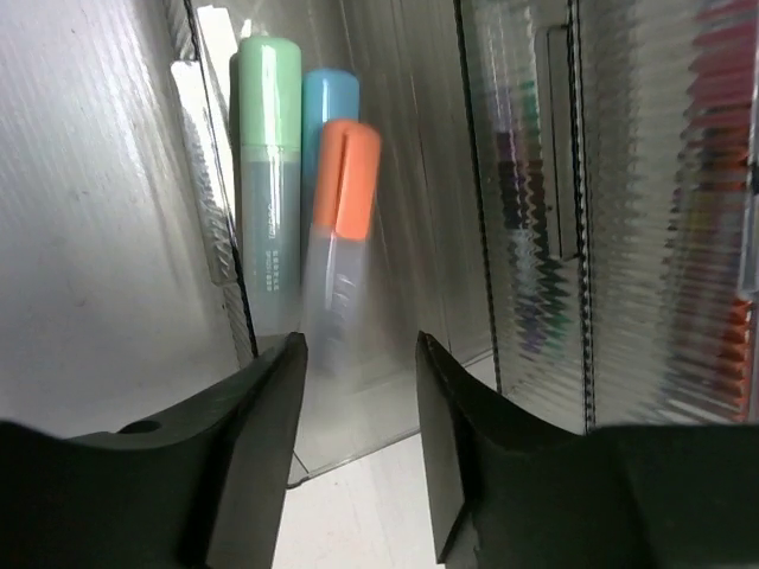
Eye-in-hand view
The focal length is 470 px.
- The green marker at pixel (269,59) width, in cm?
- Roughly 2.3 centimetres.
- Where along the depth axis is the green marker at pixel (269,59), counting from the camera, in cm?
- It's roughly 17.2 centimetres from the lens.
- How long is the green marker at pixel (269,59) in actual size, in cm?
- Best guess, 12.2 centimetres.
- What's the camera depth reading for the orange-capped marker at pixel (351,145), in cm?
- The orange-capped marker at pixel (351,145) sits about 17.0 centimetres away.
